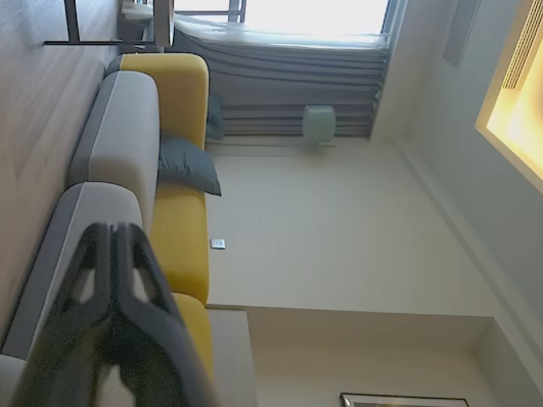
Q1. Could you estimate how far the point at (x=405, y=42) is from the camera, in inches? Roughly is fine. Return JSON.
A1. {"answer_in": 161}

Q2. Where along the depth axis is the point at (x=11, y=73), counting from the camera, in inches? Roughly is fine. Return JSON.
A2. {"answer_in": 51}

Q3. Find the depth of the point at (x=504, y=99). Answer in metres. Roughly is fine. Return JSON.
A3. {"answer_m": 3.41}

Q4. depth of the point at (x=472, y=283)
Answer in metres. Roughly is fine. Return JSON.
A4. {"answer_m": 3.36}

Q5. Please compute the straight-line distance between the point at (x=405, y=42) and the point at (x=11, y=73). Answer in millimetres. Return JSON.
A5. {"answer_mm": 3378}

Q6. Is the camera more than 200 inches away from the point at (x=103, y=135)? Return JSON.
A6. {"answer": false}

